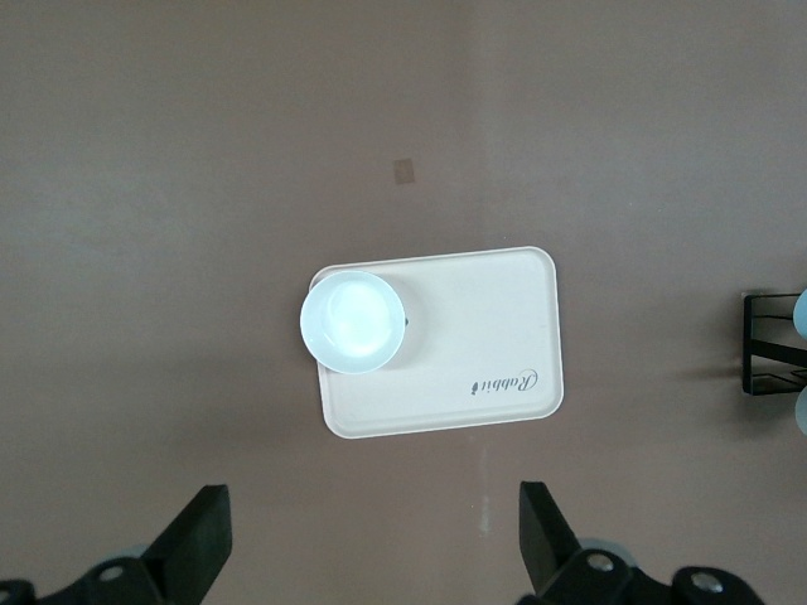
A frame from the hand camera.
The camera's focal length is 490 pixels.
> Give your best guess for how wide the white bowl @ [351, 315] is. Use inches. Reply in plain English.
The width of the white bowl @ [351, 315] is 4.8 inches.
